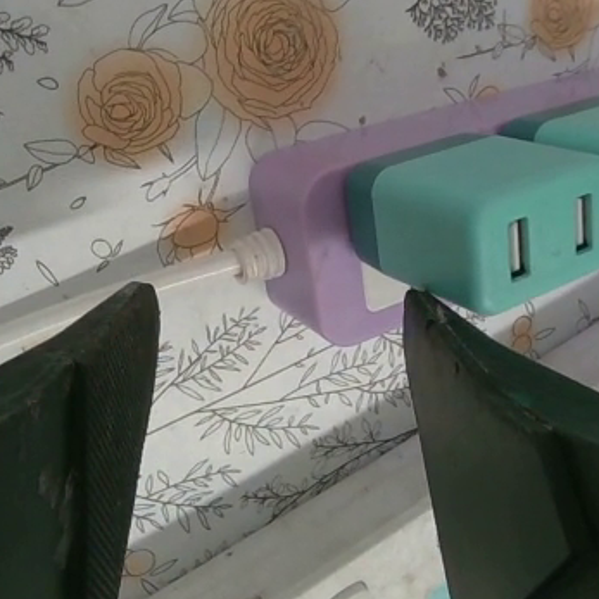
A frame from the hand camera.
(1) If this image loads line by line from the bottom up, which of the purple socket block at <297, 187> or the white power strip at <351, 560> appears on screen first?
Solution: The white power strip.
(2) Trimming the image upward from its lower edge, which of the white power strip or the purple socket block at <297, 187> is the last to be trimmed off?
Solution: The purple socket block.
